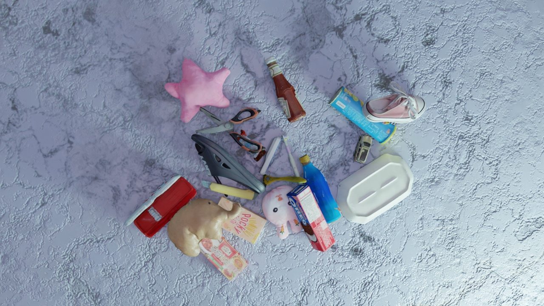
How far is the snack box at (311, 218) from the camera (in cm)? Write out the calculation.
Edge pixels: (296, 186), (327, 249)
Actual size: about 21.1 cm
Apparent size = sqrt((327 - 296)^2 + (249 - 186)^2) = 70 px
Focal length: about 390 px
Distance from the camera = focal length * actual size / apparent size = 390 * 21.1 / 70 = 117.6 cm
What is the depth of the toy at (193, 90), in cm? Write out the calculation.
Edge pixels: (164, 86), (222, 86)
Actual size: about 17.1 cm
Apparent size = 222 - 164 = 58 px
Distance from the camera = focal length * actual size / apparent size = 390 * 17.1 / 58 = 115.0 cm
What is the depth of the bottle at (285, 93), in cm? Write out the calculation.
Edge pixels: (269, 57), (298, 120)
Actual size: about 20.9 cm
Apparent size = sqrt((298 - 269)^2 + (120 - 57)^2) = 69 px
Distance from the camera = focal length * actual size / apparent size = 390 * 20.9 / 69 = 118.1 cm
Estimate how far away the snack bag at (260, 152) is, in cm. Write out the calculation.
Edge pixels: (240, 129), (262, 156)
Actual size: about 10.5 cm
Apparent size = sqrt((262 - 240)^2 + (156 - 129)^2) = 35 px
Distance from the camera = focal length * actual size / apparent size = 390 * 10.5 / 35 = 117.0 cm
